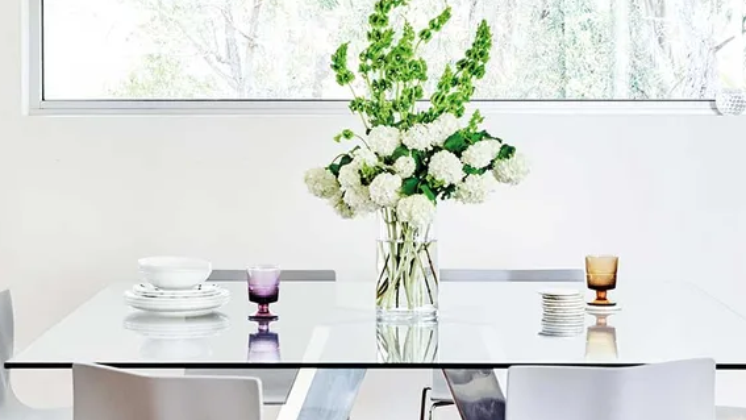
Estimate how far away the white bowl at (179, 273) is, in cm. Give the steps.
Opposite edges: (139, 271), (211, 271)
Actual span ≈ 18.3 cm
Span in pixels = 211 - 139 = 72 px
Focal length ≈ 1380 px
Distance from the camera = focal length · actual span / span in pixels = 1380 · 18.3 / 72 = 350.8 cm
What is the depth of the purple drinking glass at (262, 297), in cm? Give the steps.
Opposite edges: (263, 266), (263, 322)
Actual span ≈ 13.8 cm
Span in pixels = 322 - 266 = 56 px
Distance from the camera = focal length · actual span / span in pixels = 1380 · 13.8 / 56 = 340.1 cm
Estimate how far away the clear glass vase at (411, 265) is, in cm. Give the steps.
Opposite edges: (409, 225), (405, 321)
Actual span ≈ 23.7 cm
Span in pixels = √((409 - 405)² + (321 - 225)²) = 96 px
Distance from the camera = focal length · actual span / span in pixels = 1380 · 23.7 / 96 = 340.7 cm
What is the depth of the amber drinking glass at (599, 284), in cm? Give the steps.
Opposite edges: (602, 254), (602, 307)
Actual span ≈ 13.9 cm
Span in pixels = 307 - 254 = 53 px
Distance from the camera = focal length · actual span / span in pixels = 1380 · 13.9 / 53 = 361.9 cm
